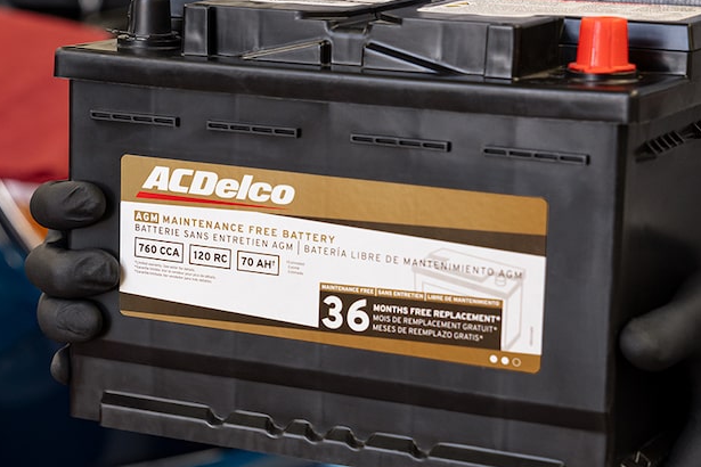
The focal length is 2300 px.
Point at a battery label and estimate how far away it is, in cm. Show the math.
Pixel: (334, 260)
Opposite edges: (121, 230), (543, 288)
Apparent size = √((543 − 121)² + (288 − 230)²) = 426 px
True size ≈ 21.0 cm
Depth = focal length × true size / apparent size = 2300 × 21.0 / 426 = 113.4 cm
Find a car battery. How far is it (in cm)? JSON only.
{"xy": [402, 222], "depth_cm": 111.5}
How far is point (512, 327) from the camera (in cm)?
110.1
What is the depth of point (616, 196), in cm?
106.7
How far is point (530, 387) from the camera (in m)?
1.10
